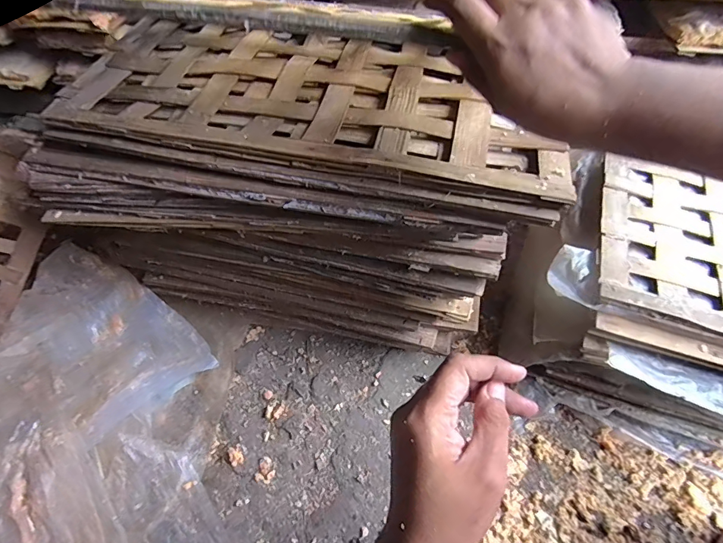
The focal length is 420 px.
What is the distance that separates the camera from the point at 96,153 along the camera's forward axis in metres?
0.46

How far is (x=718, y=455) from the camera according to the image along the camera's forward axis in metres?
0.60

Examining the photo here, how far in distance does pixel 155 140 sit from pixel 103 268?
1.363 feet

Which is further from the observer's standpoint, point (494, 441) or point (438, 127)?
point (438, 127)

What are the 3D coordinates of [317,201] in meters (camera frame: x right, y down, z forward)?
(-0.045, -0.071, 0.427)

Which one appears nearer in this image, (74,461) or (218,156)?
(218,156)

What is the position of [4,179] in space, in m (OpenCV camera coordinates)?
(-0.546, -0.140, 0.636)

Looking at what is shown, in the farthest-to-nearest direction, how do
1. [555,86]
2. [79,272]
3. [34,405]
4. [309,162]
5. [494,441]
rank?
[79,272]
[34,405]
[309,162]
[555,86]
[494,441]

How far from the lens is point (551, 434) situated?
626 millimetres

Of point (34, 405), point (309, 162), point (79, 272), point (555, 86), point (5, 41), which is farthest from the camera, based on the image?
point (5, 41)

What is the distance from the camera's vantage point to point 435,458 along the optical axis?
0.22 meters

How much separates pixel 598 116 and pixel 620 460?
21.86 inches

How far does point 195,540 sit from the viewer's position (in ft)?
1.78

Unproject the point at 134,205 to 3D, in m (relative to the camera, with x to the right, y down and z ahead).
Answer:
(-0.266, -0.077, 0.489)

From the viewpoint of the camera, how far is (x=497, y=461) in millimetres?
225

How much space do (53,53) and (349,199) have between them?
0.88 meters

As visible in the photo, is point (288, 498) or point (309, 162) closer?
point (309, 162)

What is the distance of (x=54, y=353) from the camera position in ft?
2.17

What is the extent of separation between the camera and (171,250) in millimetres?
634

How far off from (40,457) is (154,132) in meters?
0.46

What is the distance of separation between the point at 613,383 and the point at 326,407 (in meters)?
0.42

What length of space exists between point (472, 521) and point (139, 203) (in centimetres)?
46.6

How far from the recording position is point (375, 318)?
609 mm
